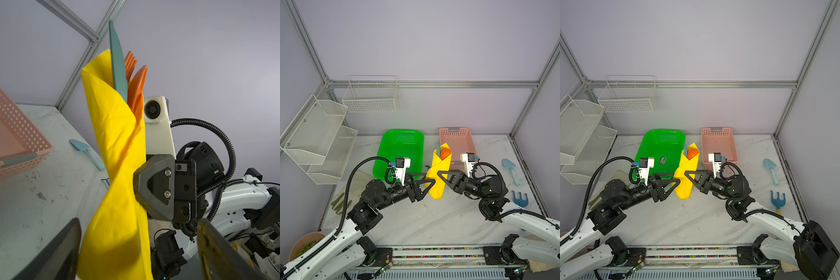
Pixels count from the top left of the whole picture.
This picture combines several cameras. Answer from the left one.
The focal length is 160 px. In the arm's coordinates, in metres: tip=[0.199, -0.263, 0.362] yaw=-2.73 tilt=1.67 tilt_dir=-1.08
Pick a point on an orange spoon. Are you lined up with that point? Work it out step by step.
Orange spoon: at (138, 80)
Going straight down, the gripper lands at: (136, 233)
Error right in the image: about -0.049 m
Error up in the image: about 0.063 m
Image right, in the arm's axes = (cos(yaw), sin(yaw)) = (cos(-2.73), sin(-2.73)) = (-0.916, -0.400)
Image up, in the arm's axes = (-sin(yaw), cos(yaw)) = (0.400, -0.916)
Move = error right * image right + error up * image up = -0.049 * (-0.916, -0.400) + 0.063 * (0.400, -0.916) = (0.070, -0.038) m
Goal = tip + move = (0.199, -0.263) + (0.070, -0.038) = (0.269, -0.301) m
Distance to move = sqrt(0.070^2 + (-0.038)^2) = 0.080 m
Lined up (within 0.02 m)? 0.080 >= 0.02, so no
